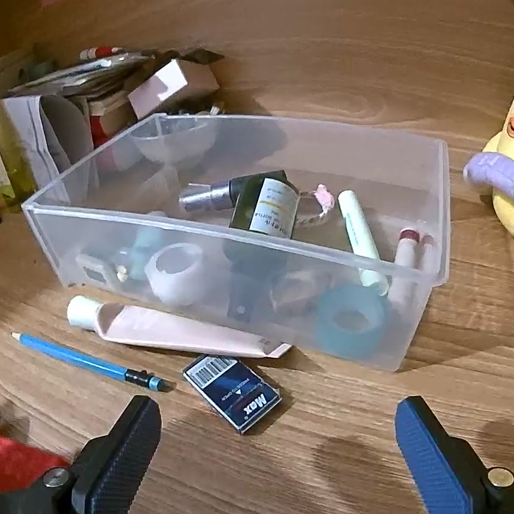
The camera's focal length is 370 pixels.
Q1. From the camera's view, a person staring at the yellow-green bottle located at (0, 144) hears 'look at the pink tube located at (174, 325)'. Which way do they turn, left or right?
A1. Right

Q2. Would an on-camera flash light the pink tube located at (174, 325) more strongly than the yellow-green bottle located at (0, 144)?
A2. Yes

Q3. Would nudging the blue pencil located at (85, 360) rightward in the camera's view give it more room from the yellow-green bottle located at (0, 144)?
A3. Yes

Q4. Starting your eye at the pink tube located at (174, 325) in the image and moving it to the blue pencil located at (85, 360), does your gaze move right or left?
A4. Left

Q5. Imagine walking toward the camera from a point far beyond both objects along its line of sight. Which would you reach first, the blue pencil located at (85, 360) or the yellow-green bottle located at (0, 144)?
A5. The yellow-green bottle

